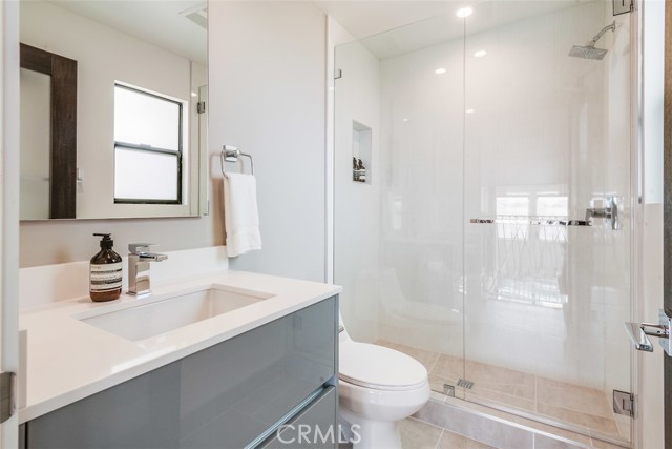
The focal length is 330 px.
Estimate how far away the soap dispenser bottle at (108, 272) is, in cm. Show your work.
Edge pixels: (106, 233), (105, 301)
Physical size ≈ 19.3 cm
Size in pixels = √((106 - 105)² + (301 - 233)²) = 68 px
Depth = focal length · physical size / size in pixels = 330 · 19.3 / 68 = 93.7 cm
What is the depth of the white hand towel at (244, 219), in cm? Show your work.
Edge pixels: (238, 172), (244, 253)
Physical size ≈ 34.1 cm
Size in pixels = √((244 - 238)² + (253 - 172)²) = 81 px
Depth = focal length · physical size / size in pixels = 330 · 34.1 / 81 = 138.9 cm
